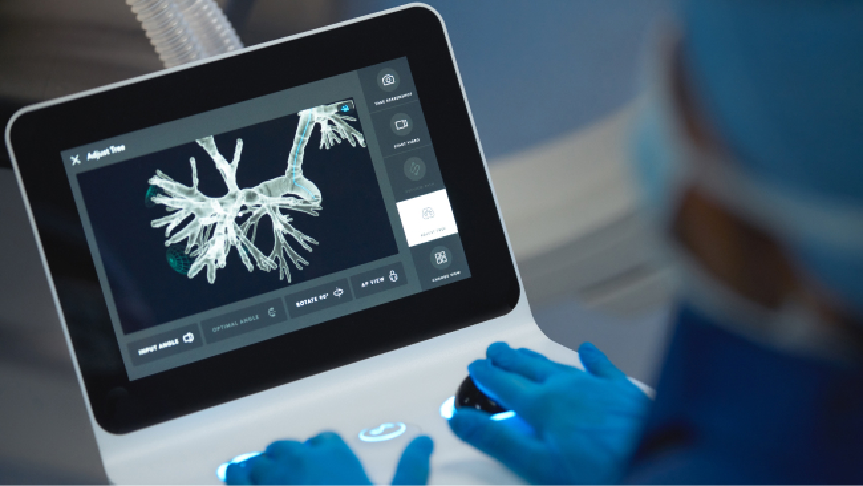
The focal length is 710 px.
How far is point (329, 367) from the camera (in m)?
0.57
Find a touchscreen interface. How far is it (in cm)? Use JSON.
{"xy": [267, 218], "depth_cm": 56.2}
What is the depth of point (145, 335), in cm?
55.0
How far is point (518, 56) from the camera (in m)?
0.78
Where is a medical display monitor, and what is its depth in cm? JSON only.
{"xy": [262, 218], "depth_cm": 56.2}
